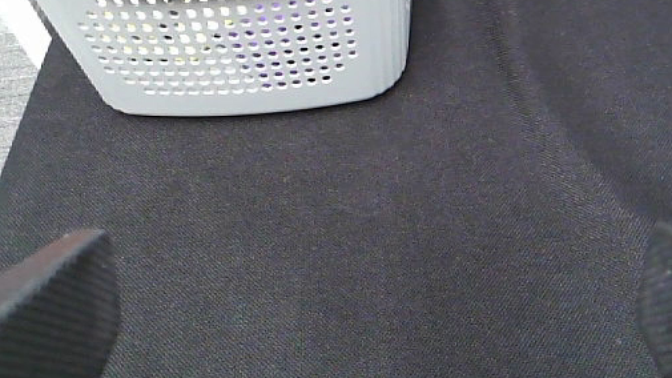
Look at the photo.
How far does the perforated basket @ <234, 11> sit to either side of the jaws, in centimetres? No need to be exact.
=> Left 7 centimetres
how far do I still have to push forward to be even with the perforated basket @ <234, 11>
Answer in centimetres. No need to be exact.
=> 25 centimetres
